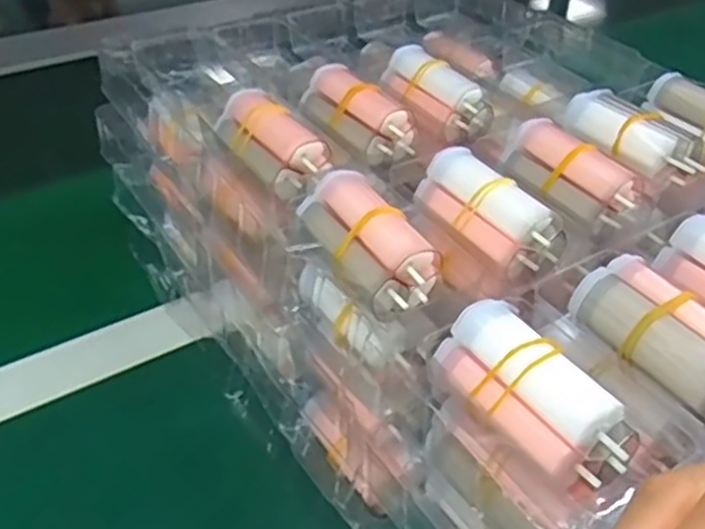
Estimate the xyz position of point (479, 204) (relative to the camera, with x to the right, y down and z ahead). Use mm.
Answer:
(54, -26, 307)

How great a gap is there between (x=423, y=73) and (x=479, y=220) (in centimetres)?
12.8

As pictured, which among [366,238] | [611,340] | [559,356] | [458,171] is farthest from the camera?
[458,171]

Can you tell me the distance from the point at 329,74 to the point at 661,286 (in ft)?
0.700

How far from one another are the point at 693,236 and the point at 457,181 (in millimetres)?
99

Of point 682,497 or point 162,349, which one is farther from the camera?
point 162,349

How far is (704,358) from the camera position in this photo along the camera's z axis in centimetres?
23.4

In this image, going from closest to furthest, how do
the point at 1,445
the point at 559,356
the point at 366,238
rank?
the point at 559,356 → the point at 366,238 → the point at 1,445

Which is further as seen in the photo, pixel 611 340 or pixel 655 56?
pixel 655 56

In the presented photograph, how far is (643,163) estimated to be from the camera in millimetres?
346

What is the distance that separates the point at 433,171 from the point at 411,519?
0.148 m

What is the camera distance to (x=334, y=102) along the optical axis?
1.254 feet

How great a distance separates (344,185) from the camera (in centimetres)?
30.6

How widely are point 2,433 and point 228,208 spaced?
0.162m

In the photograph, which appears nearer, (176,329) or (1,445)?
(1,445)

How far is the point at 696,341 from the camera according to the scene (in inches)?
9.37

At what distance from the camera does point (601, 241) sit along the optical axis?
33.0cm

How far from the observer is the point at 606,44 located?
0.461 m

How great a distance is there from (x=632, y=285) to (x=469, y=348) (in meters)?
0.066

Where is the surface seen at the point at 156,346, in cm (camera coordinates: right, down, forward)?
(-11.1, 4.6, 42.2)

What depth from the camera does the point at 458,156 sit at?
0.323 metres

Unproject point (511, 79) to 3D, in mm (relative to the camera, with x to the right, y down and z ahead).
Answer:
(101, -118, 460)

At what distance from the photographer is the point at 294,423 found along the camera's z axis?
0.334m
